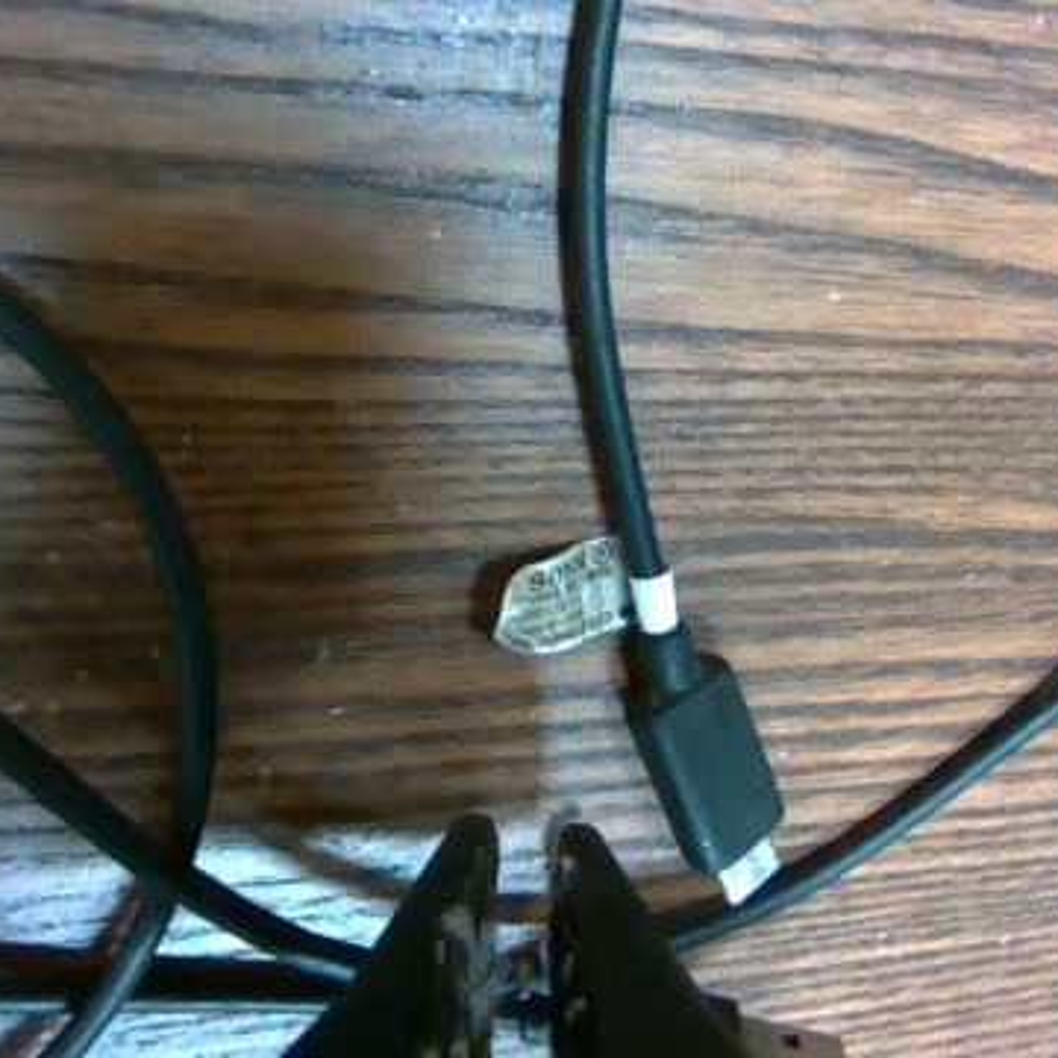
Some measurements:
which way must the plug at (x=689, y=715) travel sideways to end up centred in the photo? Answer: left
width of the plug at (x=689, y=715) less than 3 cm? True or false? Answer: true
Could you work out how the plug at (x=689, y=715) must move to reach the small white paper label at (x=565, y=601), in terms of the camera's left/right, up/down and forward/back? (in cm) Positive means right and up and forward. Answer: (-1.3, 1.2, -0.3)
